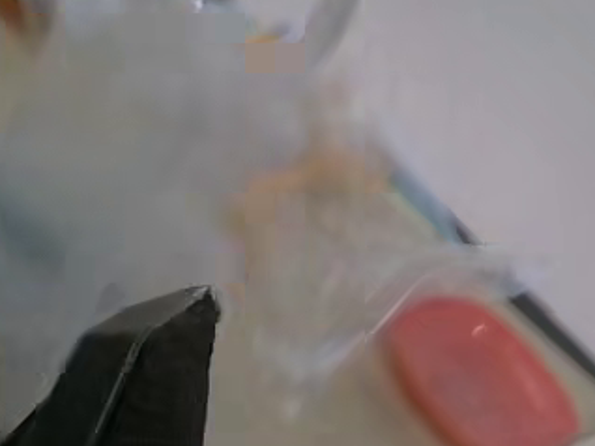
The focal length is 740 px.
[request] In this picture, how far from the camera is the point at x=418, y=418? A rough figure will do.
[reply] 45 cm.
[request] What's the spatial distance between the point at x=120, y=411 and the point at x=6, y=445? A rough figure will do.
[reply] 1 cm.
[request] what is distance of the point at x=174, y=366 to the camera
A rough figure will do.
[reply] 8 cm.
